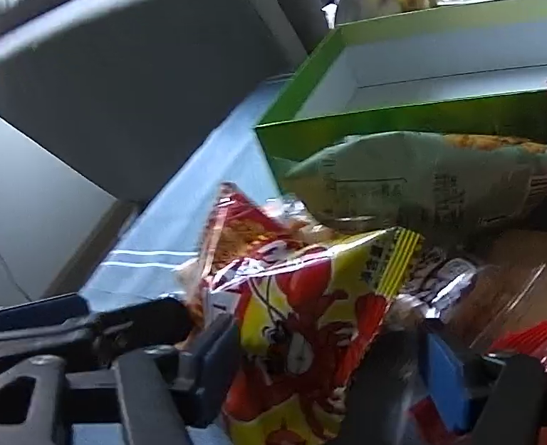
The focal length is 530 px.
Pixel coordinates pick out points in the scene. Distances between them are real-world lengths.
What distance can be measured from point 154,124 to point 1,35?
0.31 meters

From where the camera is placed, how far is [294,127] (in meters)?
0.31

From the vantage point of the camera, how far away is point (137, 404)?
0.08 meters

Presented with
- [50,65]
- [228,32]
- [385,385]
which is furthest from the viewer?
[50,65]

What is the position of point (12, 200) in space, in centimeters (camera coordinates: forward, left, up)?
(120.6, 65.2, 4.8)

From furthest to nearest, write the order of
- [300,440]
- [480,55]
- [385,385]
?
[480,55]
[385,385]
[300,440]

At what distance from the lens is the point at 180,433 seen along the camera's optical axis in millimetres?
71

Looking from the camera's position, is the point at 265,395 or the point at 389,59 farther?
the point at 389,59

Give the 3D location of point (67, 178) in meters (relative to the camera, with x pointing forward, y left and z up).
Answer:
(1.396, 0.576, 0.117)

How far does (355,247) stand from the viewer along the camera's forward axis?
15.4cm

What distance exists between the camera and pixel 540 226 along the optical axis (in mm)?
206

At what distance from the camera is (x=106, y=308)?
346 mm

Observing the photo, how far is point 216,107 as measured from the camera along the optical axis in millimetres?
794

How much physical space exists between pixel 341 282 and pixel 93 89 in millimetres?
717

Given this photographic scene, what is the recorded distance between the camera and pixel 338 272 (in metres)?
0.15

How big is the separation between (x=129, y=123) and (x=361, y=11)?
470 millimetres

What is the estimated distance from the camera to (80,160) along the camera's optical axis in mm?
971

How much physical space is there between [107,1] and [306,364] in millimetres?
625

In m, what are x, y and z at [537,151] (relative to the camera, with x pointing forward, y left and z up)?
(0.194, -0.106, 0.028)

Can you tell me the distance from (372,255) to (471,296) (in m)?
0.06

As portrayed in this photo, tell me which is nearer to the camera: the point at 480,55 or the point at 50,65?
the point at 480,55

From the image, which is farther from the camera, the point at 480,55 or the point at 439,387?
the point at 480,55

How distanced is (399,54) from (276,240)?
321mm
